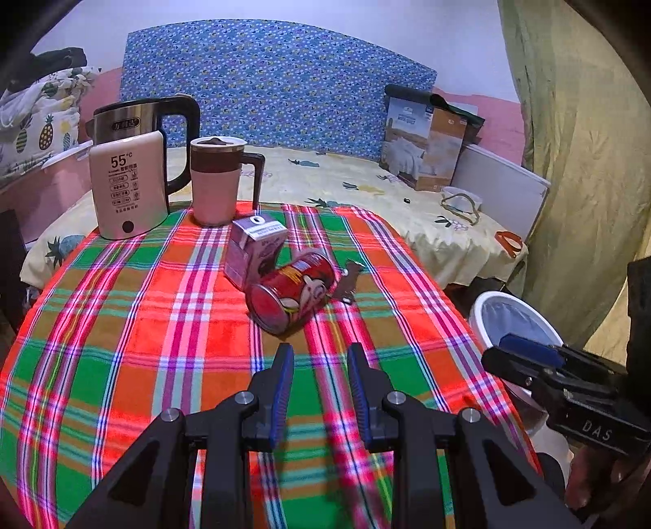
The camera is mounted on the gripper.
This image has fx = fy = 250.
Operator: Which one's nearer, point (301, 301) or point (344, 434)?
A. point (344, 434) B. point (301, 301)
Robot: A. point (344, 434)
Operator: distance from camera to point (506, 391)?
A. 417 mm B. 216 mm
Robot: B. 216 mm
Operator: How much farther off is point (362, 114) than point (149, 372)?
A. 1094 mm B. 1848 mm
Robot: A. 1094 mm
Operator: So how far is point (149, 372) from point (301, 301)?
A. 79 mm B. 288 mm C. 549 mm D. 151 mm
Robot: D. 151 mm
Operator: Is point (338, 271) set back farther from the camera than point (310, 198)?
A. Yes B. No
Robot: B. No
